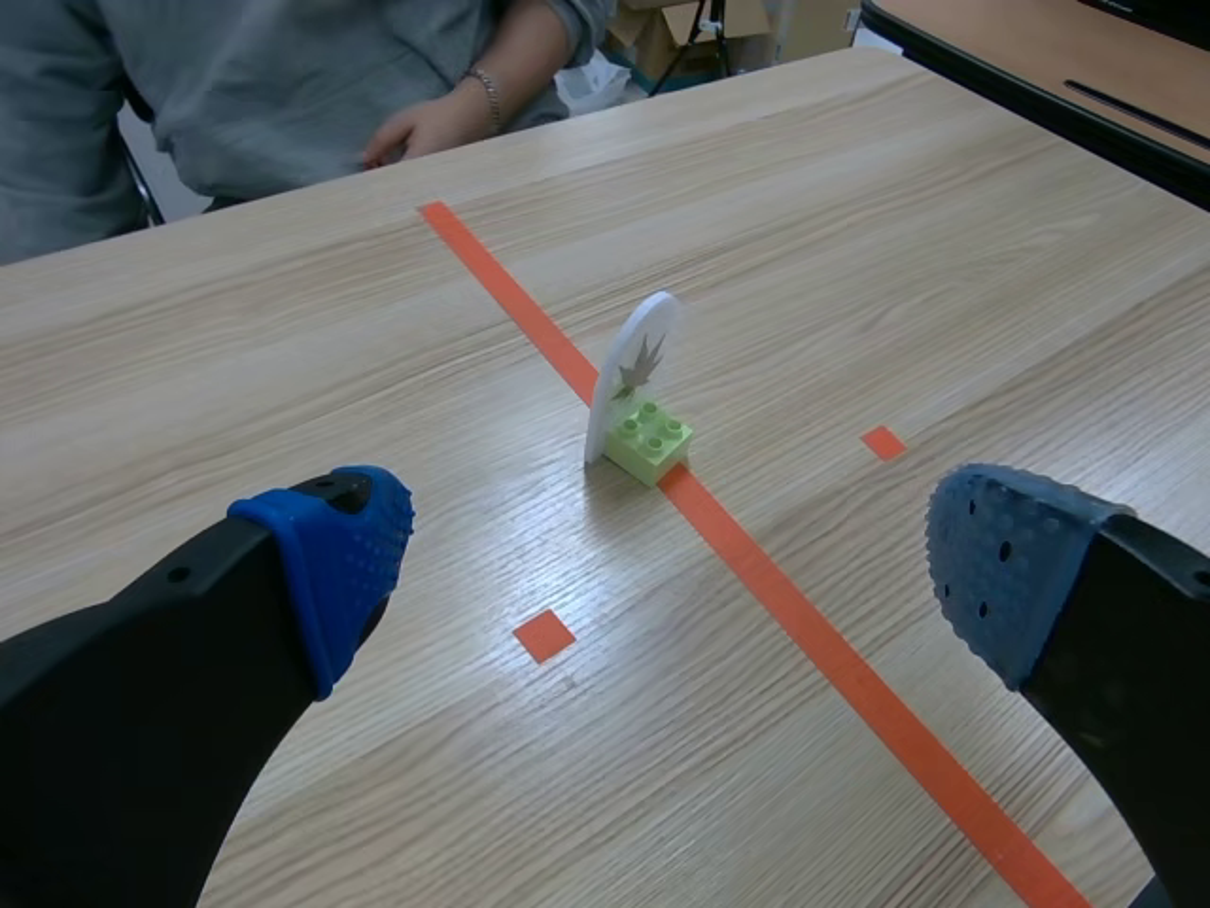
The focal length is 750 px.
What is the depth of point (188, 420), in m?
0.385
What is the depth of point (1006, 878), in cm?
27.5
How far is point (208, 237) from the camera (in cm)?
47.6
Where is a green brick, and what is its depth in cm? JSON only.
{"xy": [649, 443], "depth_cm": 36.6}
